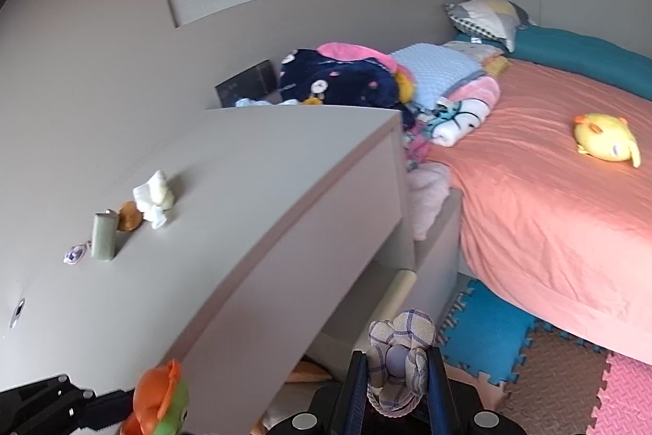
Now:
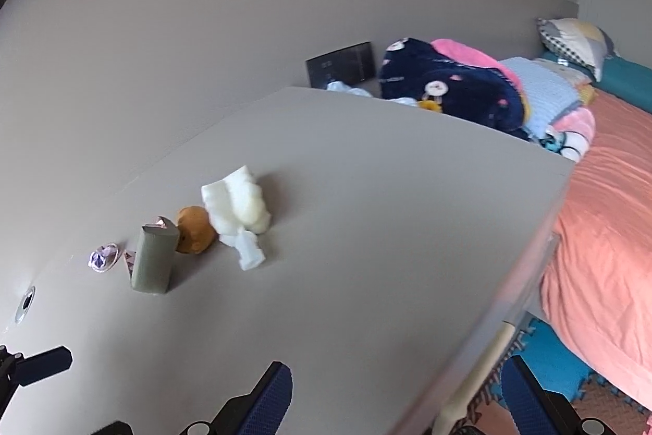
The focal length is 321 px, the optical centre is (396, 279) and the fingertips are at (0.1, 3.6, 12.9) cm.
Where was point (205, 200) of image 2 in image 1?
[135, 195]
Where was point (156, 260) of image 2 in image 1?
[105, 235]
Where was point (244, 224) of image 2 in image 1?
[156, 203]
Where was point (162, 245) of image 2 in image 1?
[108, 224]
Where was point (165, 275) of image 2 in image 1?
[111, 245]
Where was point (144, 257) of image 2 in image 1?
[98, 234]
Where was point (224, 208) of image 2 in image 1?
[146, 197]
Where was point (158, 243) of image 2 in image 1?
[105, 223]
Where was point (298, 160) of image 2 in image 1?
[199, 162]
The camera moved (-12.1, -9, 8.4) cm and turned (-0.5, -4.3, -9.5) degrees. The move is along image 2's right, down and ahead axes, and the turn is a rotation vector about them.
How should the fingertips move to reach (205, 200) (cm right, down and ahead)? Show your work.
Match in image 1: (135, 195)
Lens distortion: too large to triangulate
Estimated depth ≈ 22.3 cm
Right of the camera ≈ -15.6 cm
Down from the camera ≈ -6.5 cm
Offset = (right, down, depth) - fingertips = (-15.6, -6.5, 22.3) - (0.1, 3.6, 12.9) = (-15.7, -10.1, 9.4) cm
Between the fingers? no
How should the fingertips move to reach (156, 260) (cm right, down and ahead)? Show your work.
Match in image 1: (105, 235)
Lens distortion: too large to triangulate
Estimated depth ≈ 18.3 cm
Right of the camera ≈ -17.3 cm
Down from the camera ≈ -1.4 cm
Offset = (right, down, depth) - fingertips = (-17.3, -1.4, 18.3) - (0.1, 3.6, 12.9) = (-17.4, -5.0, 5.4) cm
Between the fingers? no
